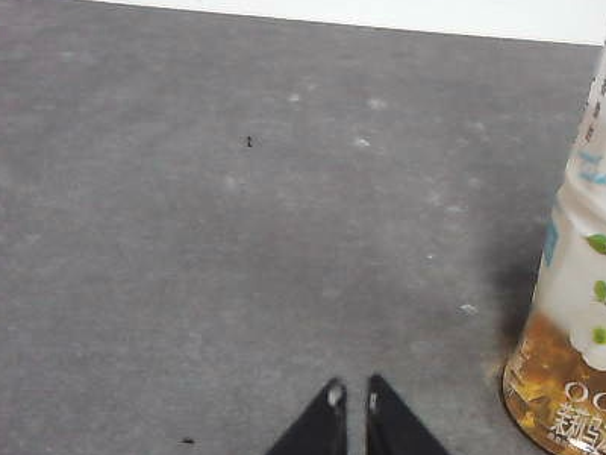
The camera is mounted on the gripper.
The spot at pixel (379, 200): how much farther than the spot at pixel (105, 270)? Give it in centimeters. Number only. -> 7.3
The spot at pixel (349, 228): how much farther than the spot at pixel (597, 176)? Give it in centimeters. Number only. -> 17.1
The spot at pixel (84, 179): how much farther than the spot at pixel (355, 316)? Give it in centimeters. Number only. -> 8.7
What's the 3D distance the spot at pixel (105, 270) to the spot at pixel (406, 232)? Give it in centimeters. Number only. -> 16.1
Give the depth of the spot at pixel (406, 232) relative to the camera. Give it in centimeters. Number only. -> 38.6
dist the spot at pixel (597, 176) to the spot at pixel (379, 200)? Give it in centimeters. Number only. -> 20.5
